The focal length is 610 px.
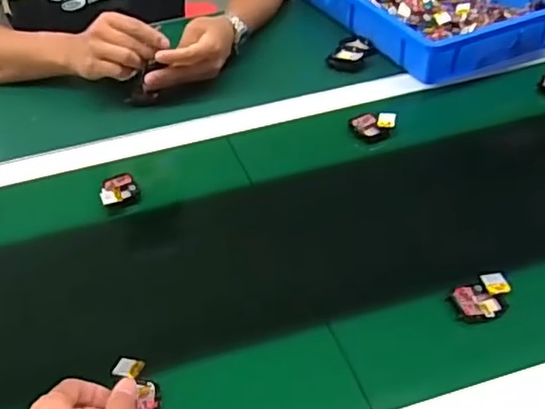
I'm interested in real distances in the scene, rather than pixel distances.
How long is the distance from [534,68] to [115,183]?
0.574 meters

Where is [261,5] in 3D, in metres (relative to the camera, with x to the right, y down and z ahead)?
(-0.022, -0.292, 0.924)

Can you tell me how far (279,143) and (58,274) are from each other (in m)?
0.397

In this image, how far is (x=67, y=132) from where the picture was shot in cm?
76.1

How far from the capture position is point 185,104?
2.639ft

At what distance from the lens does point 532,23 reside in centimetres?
84.1

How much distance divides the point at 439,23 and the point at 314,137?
0.304 metres

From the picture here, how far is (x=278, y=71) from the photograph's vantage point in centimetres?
84.1

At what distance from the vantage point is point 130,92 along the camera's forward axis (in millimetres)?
810

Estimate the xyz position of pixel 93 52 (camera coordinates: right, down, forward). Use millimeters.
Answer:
(-223, -185, 738)

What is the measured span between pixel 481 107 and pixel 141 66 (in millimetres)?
434

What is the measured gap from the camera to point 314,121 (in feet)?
2.492

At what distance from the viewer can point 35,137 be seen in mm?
761

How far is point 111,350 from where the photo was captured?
91.7 centimetres

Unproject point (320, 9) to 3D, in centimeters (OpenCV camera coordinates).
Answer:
(6.8, -30.2, 98.1)

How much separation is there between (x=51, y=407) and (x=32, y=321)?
520mm

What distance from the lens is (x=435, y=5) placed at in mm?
945
